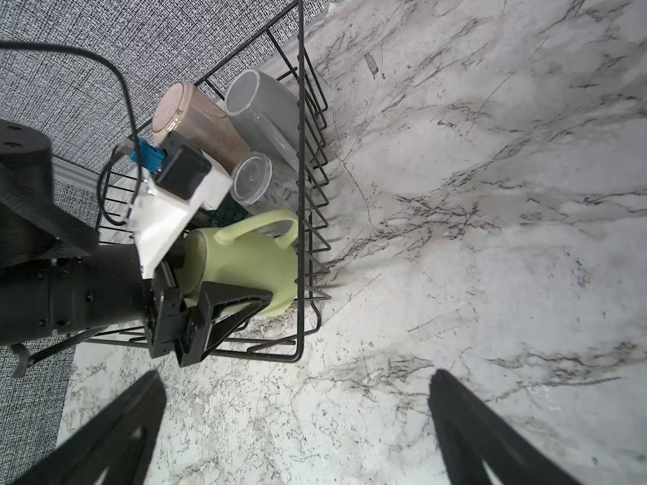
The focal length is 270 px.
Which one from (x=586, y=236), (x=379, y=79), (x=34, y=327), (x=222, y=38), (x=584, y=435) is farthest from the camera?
(x=222, y=38)

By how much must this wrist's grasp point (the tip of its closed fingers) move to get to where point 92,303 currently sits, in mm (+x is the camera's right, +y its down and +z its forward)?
(-146, -8, 74)

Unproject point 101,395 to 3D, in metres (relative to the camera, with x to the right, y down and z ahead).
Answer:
(-0.442, 0.286, 0.502)

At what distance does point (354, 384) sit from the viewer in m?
0.277

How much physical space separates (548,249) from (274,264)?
0.731ft

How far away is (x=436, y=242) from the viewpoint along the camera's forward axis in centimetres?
27.1

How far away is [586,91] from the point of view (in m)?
0.242

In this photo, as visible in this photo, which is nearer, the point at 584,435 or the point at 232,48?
the point at 584,435

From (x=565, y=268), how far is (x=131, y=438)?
0.280m

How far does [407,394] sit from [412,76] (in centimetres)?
31.9

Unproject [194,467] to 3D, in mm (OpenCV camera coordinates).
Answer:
(-170, 277, 349)

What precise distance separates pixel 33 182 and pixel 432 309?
29.6cm

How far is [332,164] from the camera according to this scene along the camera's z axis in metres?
0.354

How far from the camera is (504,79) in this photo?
0.276 metres

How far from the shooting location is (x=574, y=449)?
20.1 cm

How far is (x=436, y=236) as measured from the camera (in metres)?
0.273

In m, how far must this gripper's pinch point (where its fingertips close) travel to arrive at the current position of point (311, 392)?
0.226

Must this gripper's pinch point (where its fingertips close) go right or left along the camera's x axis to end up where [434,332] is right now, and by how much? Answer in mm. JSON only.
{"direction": "right", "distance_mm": 108}

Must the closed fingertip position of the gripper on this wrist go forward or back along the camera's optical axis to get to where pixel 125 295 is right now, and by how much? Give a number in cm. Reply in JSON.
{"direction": "forward", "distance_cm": 8.7}

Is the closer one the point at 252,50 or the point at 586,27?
the point at 586,27

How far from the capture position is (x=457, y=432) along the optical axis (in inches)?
3.42

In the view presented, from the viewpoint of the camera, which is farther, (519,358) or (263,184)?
(263,184)

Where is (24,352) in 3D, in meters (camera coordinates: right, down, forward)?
(-0.237, 0.082, 0.193)

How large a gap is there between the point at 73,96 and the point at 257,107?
0.605m

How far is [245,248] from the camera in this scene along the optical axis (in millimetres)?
233

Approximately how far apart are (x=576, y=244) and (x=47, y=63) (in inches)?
33.74

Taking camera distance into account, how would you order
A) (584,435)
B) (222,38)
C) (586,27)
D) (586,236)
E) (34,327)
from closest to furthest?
(34,327) → (584,435) → (586,236) → (586,27) → (222,38)
